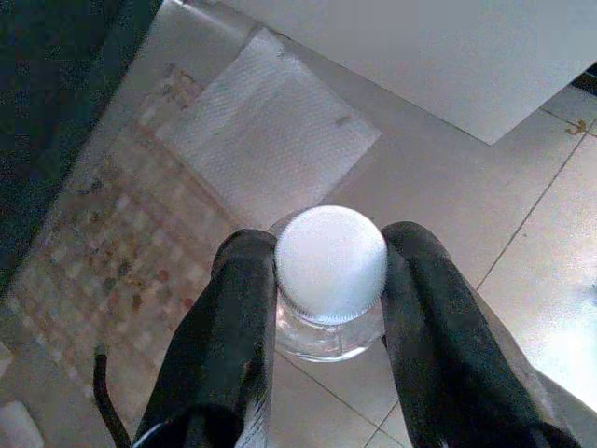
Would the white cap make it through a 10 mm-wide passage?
no
